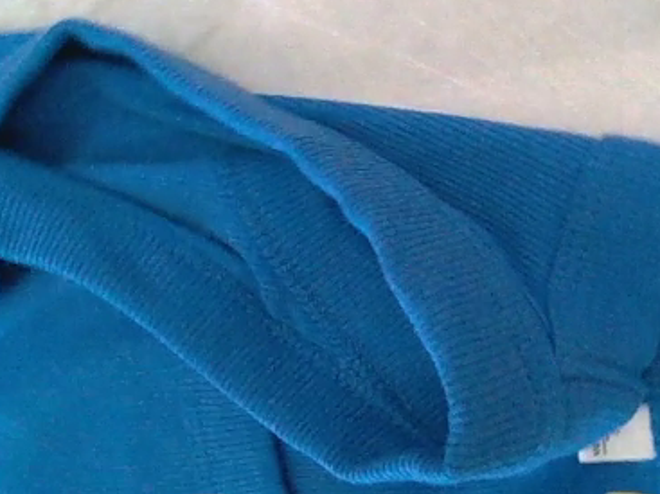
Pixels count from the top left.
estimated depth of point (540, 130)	149 mm
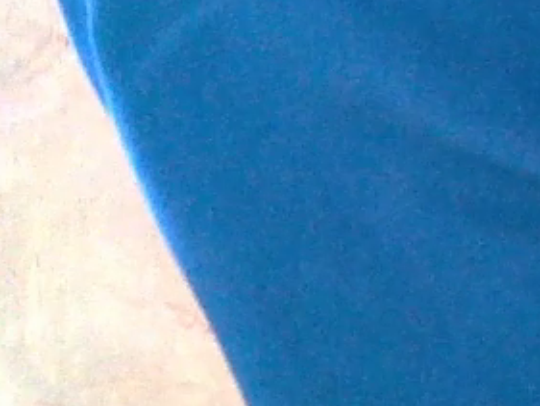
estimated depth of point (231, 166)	202 mm
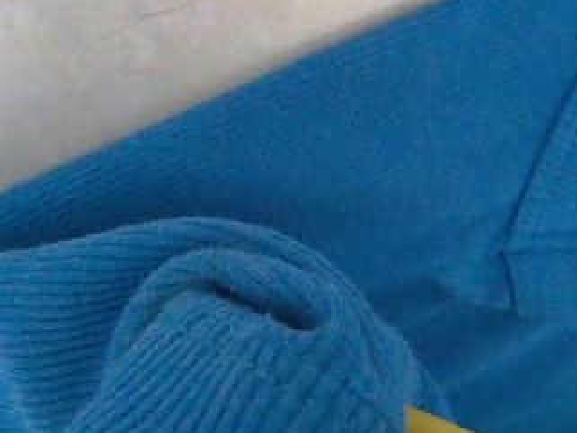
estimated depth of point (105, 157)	139 mm
